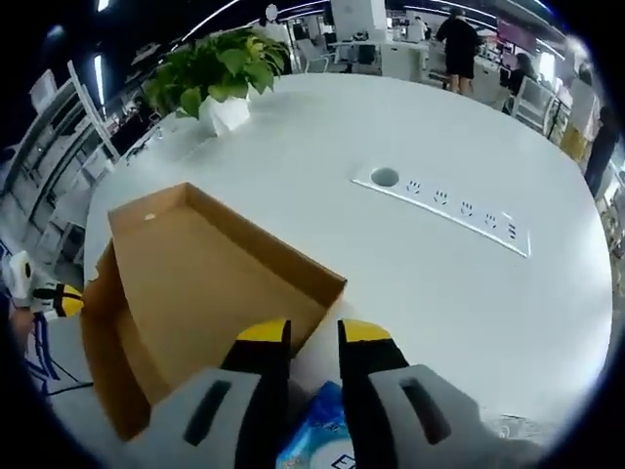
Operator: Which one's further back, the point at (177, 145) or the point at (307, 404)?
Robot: The point at (177, 145) is more distant.
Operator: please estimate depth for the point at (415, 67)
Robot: 1810 mm, roughly.
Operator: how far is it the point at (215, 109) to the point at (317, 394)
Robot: ~581 mm
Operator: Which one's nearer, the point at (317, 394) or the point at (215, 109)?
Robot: The point at (317, 394) is closer to the camera.
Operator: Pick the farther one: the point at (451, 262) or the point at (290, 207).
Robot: Looks like the point at (290, 207).
